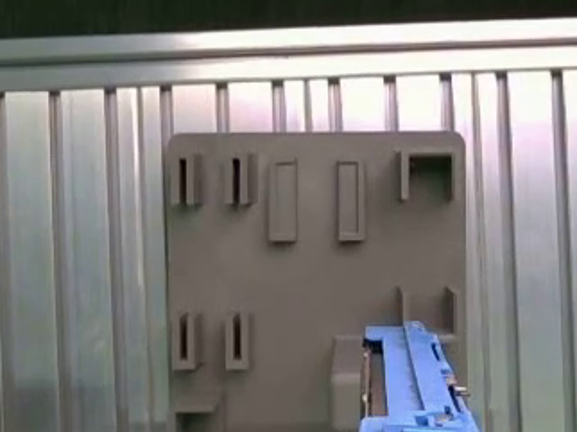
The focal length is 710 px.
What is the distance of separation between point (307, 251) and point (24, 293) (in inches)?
8.01

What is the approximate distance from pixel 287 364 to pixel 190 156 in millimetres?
157

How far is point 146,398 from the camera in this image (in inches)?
20.49

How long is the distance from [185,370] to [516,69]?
12.23 inches

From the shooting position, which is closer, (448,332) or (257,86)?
(448,332)

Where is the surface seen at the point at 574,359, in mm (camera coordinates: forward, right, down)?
(489, 204, 103)

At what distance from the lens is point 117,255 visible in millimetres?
519

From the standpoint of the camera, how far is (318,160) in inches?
19.32

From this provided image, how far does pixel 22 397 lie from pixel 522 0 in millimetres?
1107

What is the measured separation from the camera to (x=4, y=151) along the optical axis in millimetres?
525

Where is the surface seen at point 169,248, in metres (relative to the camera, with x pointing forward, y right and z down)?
(0.509, -0.081, 0.022)

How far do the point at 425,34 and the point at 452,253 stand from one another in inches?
6.13

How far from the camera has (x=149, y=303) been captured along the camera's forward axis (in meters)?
0.518

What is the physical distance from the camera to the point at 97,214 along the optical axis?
0.520 m

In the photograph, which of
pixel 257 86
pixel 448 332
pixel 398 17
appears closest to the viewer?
pixel 448 332

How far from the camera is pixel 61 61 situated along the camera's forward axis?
0.520 m

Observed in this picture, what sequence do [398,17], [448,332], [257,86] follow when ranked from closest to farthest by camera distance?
[448,332] → [257,86] → [398,17]

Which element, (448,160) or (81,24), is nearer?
(448,160)

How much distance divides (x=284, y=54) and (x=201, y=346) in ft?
0.694

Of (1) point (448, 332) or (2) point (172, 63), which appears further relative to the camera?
(2) point (172, 63)

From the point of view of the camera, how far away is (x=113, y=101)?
0.517 m

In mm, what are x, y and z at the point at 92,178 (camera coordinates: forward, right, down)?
(519, -137, -27)

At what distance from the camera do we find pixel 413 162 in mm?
476
